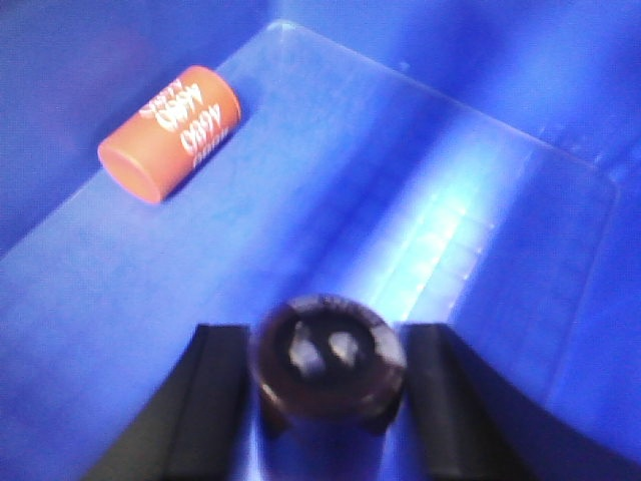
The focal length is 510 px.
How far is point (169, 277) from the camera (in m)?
0.31
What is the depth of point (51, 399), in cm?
26.4
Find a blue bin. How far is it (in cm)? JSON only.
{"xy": [481, 230], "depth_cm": 34.2}
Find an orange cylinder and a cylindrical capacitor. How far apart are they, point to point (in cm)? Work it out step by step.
Orange cylinder: pixel (171, 131), depth ≈ 31.0 cm
Cylindrical capacitor: pixel (328, 362), depth ≈ 9.2 cm
Difference in the image plane ≈ 12.3 cm
Depth difference = 31.0 - 9.2 = 21.8 cm
Total distance = √(difference in the image plane² + depth difference²) = √(12.3² + 21.8²) = 25.0 cm
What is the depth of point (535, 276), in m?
0.33
